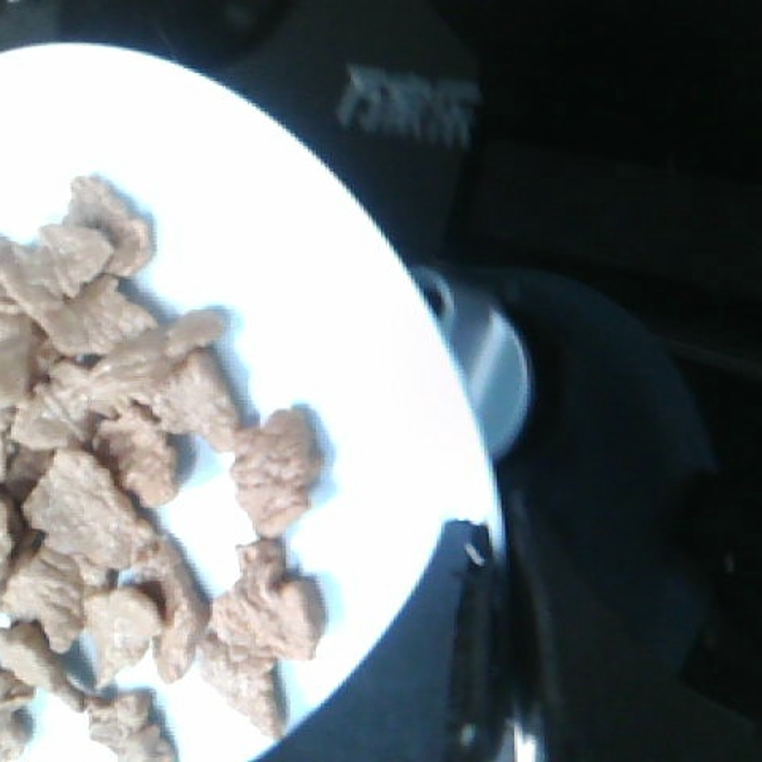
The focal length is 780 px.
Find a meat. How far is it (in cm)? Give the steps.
Location: (278, 461)
Endpoints: (254, 429), (302, 513)
Apparent size = sqrt((302 - 254)^2 + (513 - 429)^2) = 97 px
Physical size ≈ 1.9 cm
Depth = focal length * physical size / apparent size = 780 * 1.9 / 97 = 15.3 cm
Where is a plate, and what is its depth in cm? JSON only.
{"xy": [264, 238], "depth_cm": 14.7}
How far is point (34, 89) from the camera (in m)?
0.15
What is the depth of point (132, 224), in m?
0.16
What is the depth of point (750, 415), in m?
0.17
